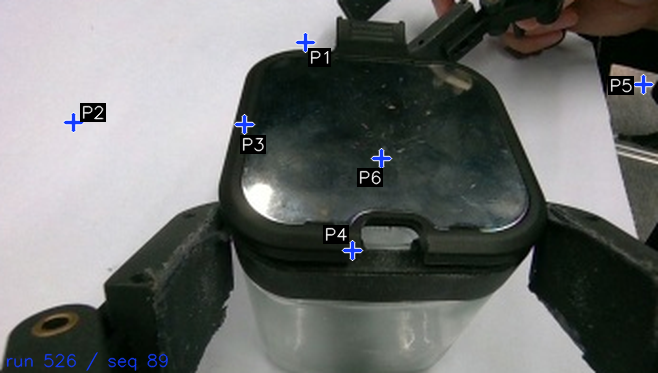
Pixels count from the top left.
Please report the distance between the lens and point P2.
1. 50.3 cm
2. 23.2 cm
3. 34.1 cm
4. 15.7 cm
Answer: 2
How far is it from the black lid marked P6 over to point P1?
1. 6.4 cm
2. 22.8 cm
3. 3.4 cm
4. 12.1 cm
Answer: 2
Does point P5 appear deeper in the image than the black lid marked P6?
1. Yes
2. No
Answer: 1
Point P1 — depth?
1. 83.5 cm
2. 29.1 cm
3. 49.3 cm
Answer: 2
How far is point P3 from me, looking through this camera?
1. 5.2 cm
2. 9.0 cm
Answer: 2
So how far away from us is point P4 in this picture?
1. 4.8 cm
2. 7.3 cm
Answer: 2
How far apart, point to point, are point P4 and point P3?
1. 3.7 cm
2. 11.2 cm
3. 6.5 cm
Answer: 1
